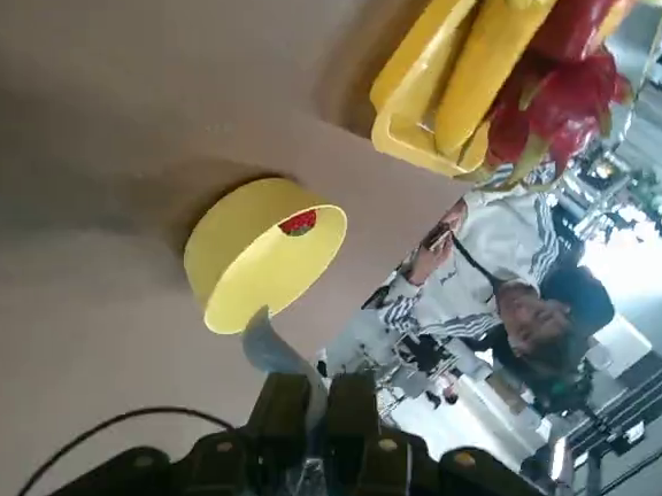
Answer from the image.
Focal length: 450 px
How far apart, point to point, are the yellow bowl at x=253, y=268 and the person at x=518, y=301?
(a) 109 cm
(b) 189 cm
(c) 63 cm
a
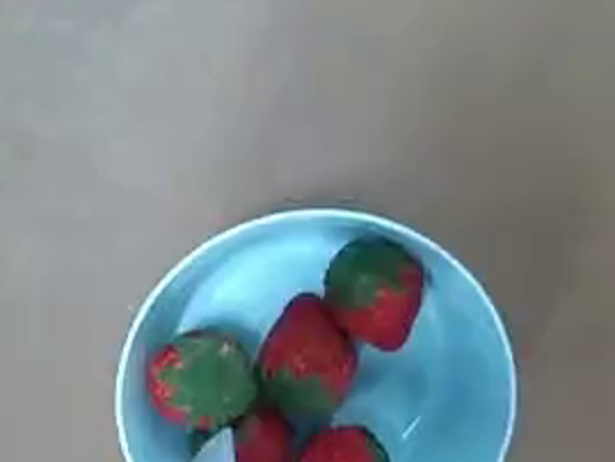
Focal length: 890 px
How far apart, point to point, are the strawberries at x=302, y=355 and the blue bowl at x=440, y=401?
(a) 6 cm
(b) 12 cm
a
